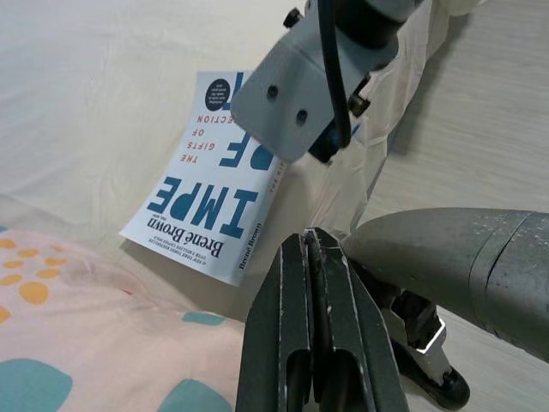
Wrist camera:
Depth estimate for the spot at (353,282), please. (Unit: m)

around 0.080 m

Which is farther out, the spot at (97,31) or the spot at (15,331)?

the spot at (97,31)

How far from the spot at (15,331) is the spot at (199,29) in m?

around 0.431 m

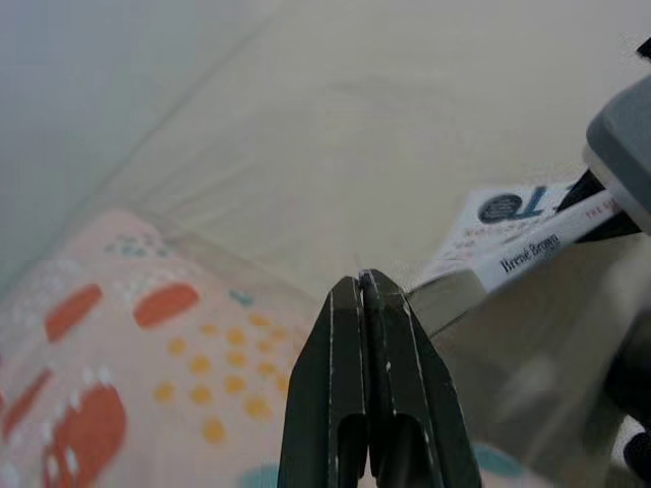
Depth estimate for the spot at (236,394), please. (Unit: m)

around 0.253 m

Which is farther out, the spot at (603,215) or the spot at (193,107)?

the spot at (193,107)

How far from the spot at (567,386) is the spot at (603,215) in m?

around 0.174 m

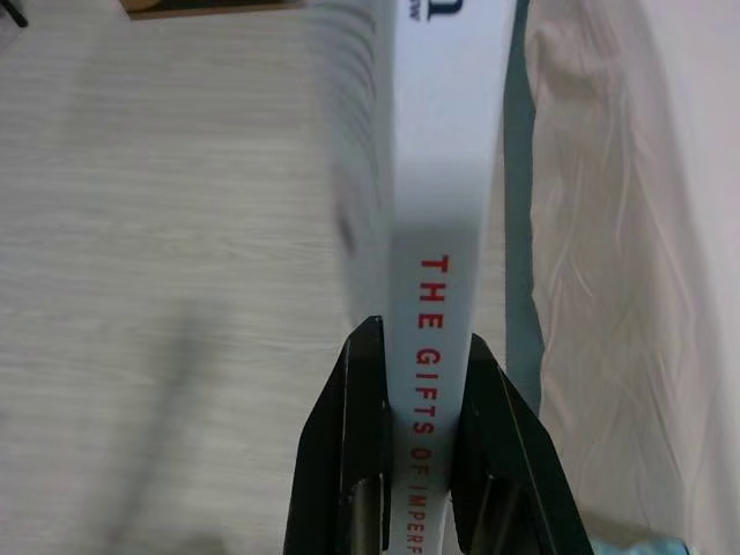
Depth estimate for the spot at (550,251), please. (Unit: m)

around 0.531 m

Which is farther out, the spot at (133,518) or the spot at (145,170)?

the spot at (145,170)

How far from the spot at (584,374) is the spot at (550,251) in m?

around 0.153 m

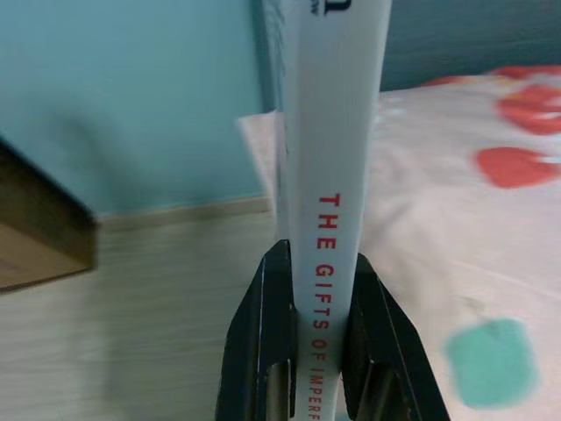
Depth estimate for the spot at (510,360), please. (Unit: m)

around 0.187 m

Which is farther out, the spot at (474,17) or the spot at (348,46)?

the spot at (474,17)

How far from the spot at (246,210) is the spot at (474,17) in m?

around 0.596 m

